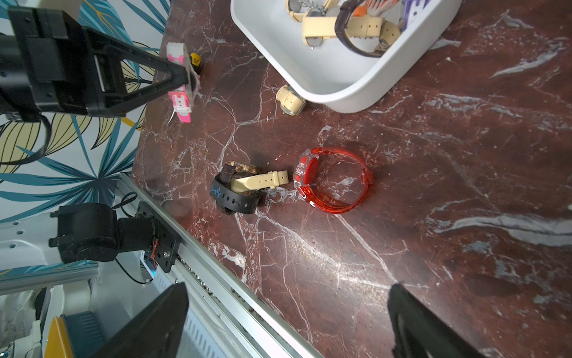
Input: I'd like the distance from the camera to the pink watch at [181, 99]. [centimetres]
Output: 22.2cm
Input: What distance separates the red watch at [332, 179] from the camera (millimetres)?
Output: 233mm
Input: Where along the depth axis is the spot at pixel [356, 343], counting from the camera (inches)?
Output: 7.9in
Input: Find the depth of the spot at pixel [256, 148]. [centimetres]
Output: 30.6cm
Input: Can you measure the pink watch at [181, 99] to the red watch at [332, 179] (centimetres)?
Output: 18.4cm
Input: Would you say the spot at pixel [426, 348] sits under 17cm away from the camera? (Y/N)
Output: Y
